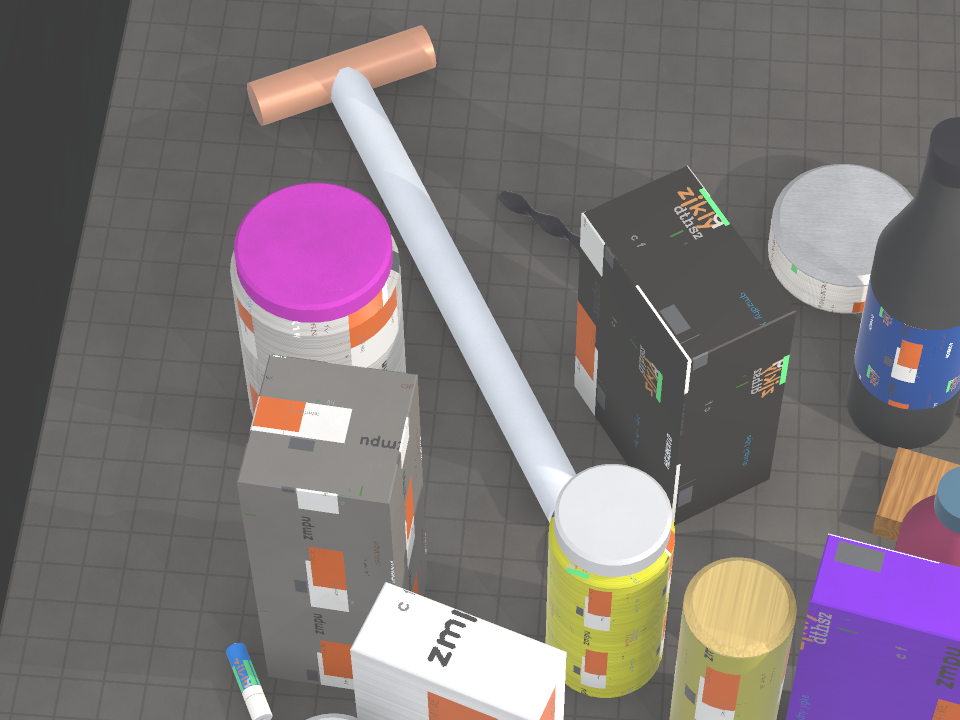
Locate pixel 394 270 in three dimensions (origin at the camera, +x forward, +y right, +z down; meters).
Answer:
(1.356, -0.044, -0.046)

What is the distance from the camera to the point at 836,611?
1208 millimetres

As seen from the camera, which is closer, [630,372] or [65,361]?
[630,372]

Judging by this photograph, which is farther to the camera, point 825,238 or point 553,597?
point 825,238

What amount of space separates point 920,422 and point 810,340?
92mm

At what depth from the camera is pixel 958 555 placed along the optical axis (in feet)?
4.16

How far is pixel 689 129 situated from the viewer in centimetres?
156.7

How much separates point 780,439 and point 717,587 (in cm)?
21.8

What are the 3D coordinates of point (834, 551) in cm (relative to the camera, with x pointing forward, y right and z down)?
(122.1, 16.3, 8.8)

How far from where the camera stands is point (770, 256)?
4.934ft

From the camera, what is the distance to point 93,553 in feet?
4.63

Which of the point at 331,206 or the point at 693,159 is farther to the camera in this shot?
the point at 693,159

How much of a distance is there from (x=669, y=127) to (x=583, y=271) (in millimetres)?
226

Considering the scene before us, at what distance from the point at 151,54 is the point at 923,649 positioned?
2.105ft

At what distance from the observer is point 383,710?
1.21 meters

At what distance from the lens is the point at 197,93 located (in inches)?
62.38

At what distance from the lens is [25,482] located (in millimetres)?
2183
